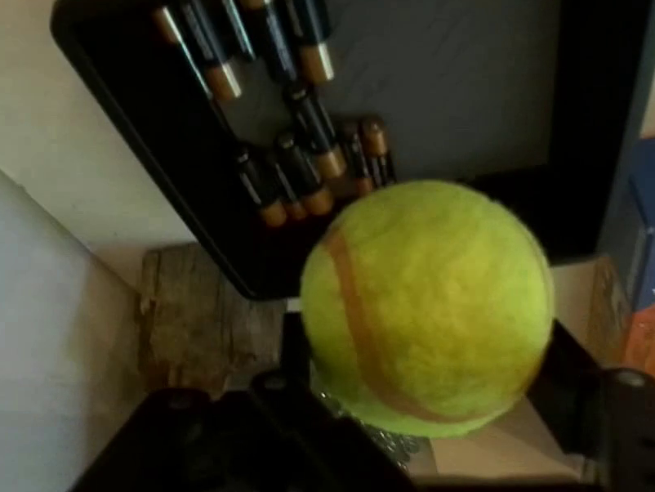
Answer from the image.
(1) For my lab report, what is the width of the ball, in cm?
Solution: That'd be about 5.9cm.
(2) From where this photo was taken, how far away is the ball, in cm?
Solution: That's 13.0cm.
